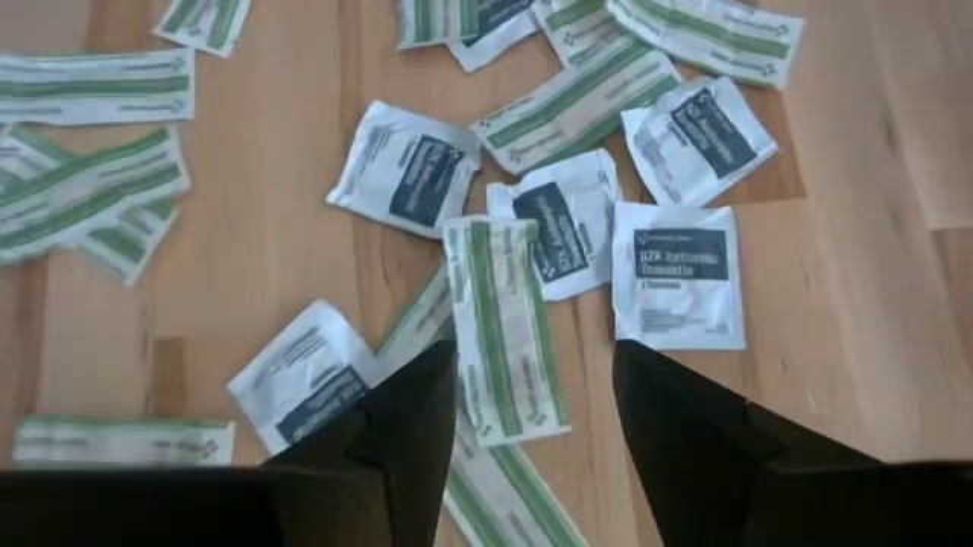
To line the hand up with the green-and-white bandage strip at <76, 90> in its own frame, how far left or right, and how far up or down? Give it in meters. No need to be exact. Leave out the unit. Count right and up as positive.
(-0.19, 0.06)
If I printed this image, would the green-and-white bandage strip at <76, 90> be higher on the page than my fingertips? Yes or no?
yes
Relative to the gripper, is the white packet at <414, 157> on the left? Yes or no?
yes
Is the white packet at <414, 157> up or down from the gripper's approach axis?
up
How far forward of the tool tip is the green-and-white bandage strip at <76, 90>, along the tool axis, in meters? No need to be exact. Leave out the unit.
0.13
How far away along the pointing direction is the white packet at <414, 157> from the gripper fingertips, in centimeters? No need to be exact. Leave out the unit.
11
